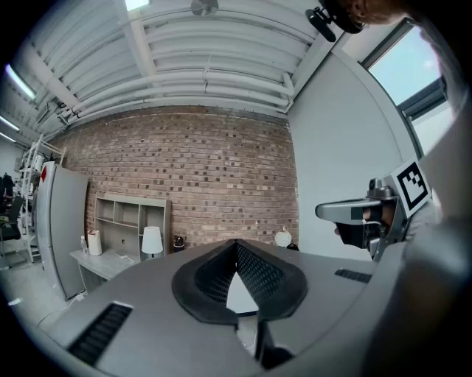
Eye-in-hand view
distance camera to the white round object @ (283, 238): 79.0 centimeters.
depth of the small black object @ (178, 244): 81.9 centimeters.
